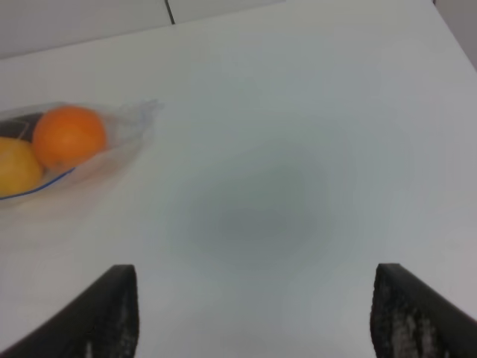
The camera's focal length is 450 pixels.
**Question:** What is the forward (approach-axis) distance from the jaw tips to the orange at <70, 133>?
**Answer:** 14.3 inches

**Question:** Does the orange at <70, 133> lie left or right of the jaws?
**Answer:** left

